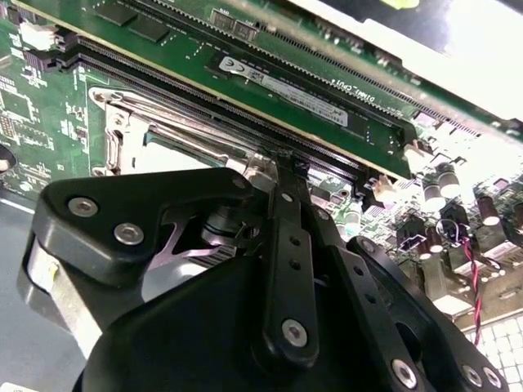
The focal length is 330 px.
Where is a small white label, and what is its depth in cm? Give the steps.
Location: (295, 95)
Opposite edges: (221, 61), (347, 120)
Apparent span = √((347 − 221)² + (120 − 61)²) = 139 px
Actual span ≈ 4.8 cm
Distance from the camera = focal length × actual span / apparent span = 330 × 4.8 / 139 = 11.4 cm
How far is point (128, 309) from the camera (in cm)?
6.8
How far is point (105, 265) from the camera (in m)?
0.067
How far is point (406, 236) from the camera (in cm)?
16.4
